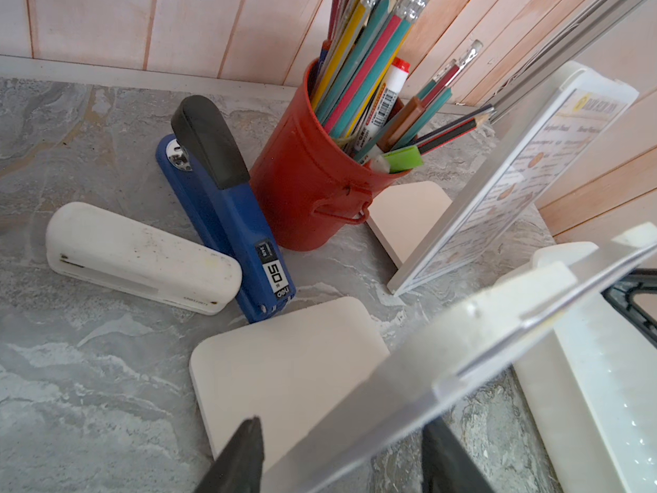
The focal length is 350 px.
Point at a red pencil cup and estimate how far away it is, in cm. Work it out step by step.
Location: (316, 191)
Endpoints: (276, 127), (357, 224)
Span in the image = √((357 - 276)² + (224 - 127)²) = 126 px
Physical span ≈ 8.5 cm
Distance from the camera = focal length · physical span / span in the image = 350 · 8.5 / 126 = 23.6 cm
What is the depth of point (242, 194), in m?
0.239
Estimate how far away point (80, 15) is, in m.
0.254
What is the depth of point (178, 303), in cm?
22.4
